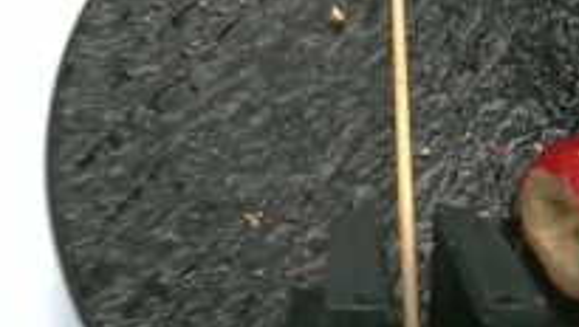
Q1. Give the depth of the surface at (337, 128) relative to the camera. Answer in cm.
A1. 13.9

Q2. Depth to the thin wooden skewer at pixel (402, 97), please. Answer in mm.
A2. 142

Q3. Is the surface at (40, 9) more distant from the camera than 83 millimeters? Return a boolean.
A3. True

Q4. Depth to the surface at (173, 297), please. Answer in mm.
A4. 112

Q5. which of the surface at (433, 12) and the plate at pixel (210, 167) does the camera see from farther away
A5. surface at (433, 12)

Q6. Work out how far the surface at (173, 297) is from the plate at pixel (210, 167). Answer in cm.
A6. 3.0

